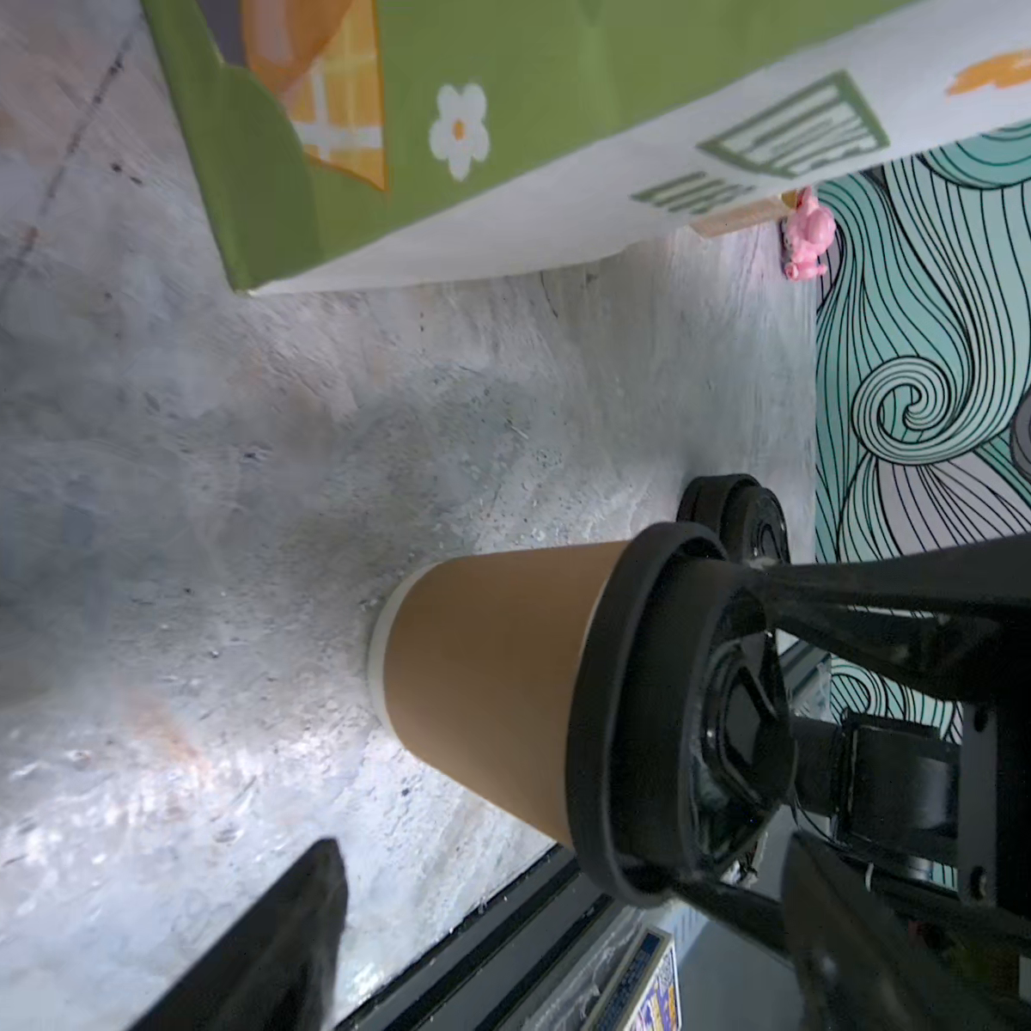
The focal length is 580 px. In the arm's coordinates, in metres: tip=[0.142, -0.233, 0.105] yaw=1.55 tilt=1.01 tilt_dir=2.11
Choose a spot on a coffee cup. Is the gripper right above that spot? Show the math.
Coffee cup: at (495, 688)
Where the gripper would land: (251, 737)
Offset right in the image ≈ 0.029 m
Offset up in the image ≈ 0.015 m
Image right, in the arm's axes = (cos(yaw), sin(yaw)) = (cos(1.55), sin(1.55)) = (0.021, 1.000)
Image up, in the arm's axes = (-sin(yaw), cos(yaw)) = (-1.000, 0.021)
Move = offset right · image right + offset up · image up = 0.029 · (0.021, 1.000) + 0.015 · (-1.000, 0.021) = (-0.014, 0.029) m
New position = tip + move = (0.142, -0.233) + (-0.014, 0.029) = (0.128, -0.204) m
Length of the move = √((-0.014)² + 0.029²) = 0.032 m
Lined up (within 0.02 m)? 0.032 ≥ 0.02, so no
